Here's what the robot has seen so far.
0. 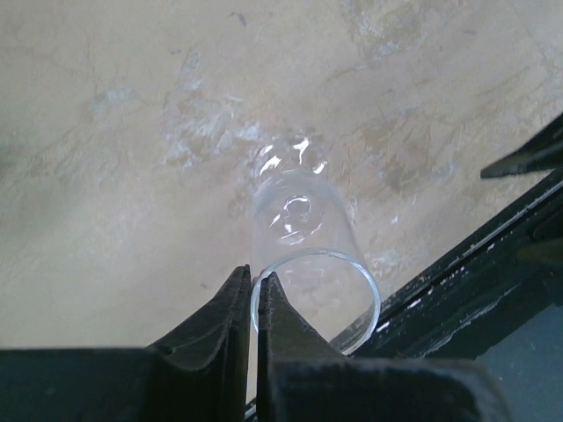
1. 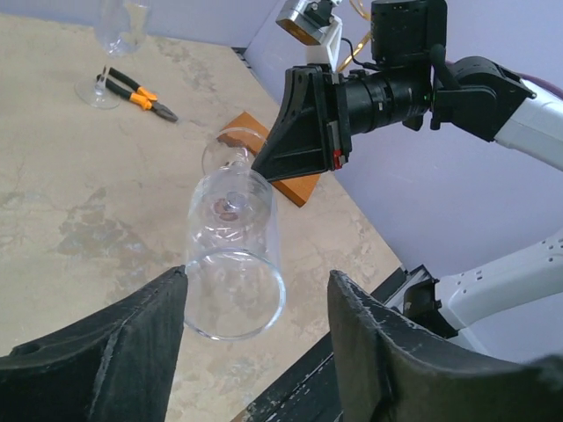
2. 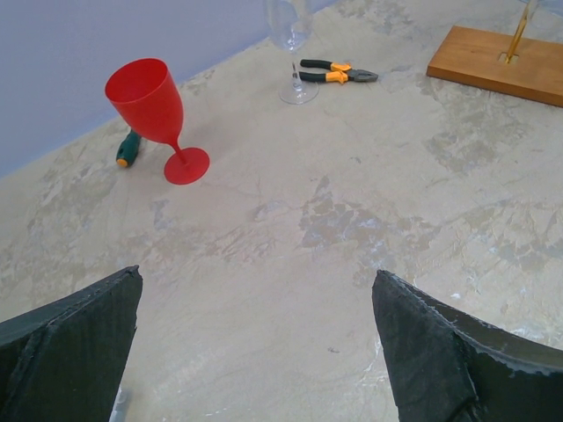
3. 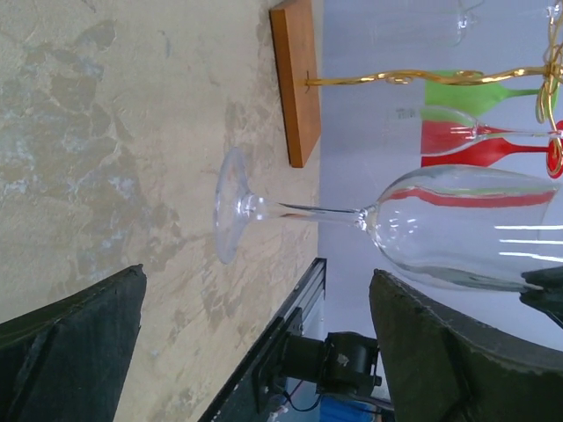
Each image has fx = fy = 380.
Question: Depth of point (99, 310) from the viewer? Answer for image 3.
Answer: The picture puts point (99, 310) at a depth of 10.6 centimetres.

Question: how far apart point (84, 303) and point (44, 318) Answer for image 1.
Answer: Point (44, 318) lies at a distance from point (84, 303) of about 4.1 centimetres.

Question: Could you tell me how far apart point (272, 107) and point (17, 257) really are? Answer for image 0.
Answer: From point (272, 107) to point (17, 257) it is 29.5 centimetres.

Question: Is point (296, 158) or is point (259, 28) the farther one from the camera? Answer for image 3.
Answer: Of point (296, 158) and point (259, 28), the one sitting further away is point (296, 158).

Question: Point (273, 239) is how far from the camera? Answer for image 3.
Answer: The camera is separated from point (273, 239) by 51.8 centimetres.

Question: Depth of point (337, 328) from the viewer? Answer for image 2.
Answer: Seen from the camera, point (337, 328) lies at a depth of 42.0 centimetres.

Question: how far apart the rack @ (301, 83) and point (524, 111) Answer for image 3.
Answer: As the crow flies, the rack @ (301, 83) to point (524, 111) is 42.9 centimetres.

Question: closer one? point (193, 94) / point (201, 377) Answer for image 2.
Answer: Of point (193, 94) and point (201, 377), the camera is closer to point (201, 377).

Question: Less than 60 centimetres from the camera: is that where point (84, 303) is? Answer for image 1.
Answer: yes

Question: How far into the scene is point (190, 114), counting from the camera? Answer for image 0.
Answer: From the lens, point (190, 114) is about 37.2 centimetres away.

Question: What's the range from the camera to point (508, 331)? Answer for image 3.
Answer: The camera is separated from point (508, 331) by 73.5 centimetres.

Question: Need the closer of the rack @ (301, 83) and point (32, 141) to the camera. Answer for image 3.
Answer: When the rack @ (301, 83) and point (32, 141) are compared by distance to the camera, the closer is point (32, 141).

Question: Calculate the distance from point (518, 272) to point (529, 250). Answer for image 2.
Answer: Straight-line distance, point (518, 272) to point (529, 250): 3.4 centimetres.

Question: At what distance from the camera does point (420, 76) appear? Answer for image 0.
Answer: As far as I can tell, point (420, 76) is 39.8 centimetres from the camera.

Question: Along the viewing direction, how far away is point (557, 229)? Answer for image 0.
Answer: The depth at point (557, 229) is 44.8 centimetres.

